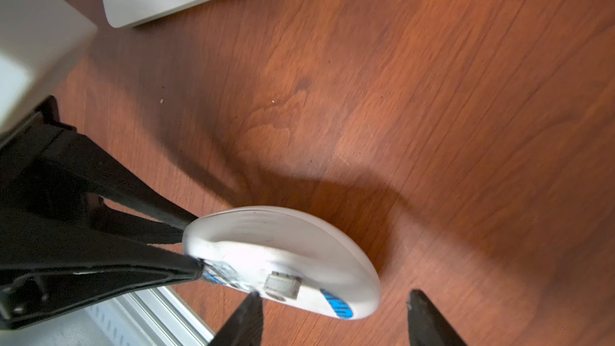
Getting the fingertips onto the white mouse at column 269, row 237 requires moving 3.4 cm to the left, 0.3 cm up and 3.1 cm forward.
The wireless mouse receiver at column 281, row 285 sits 3.7 cm from the gripper's fingertips.
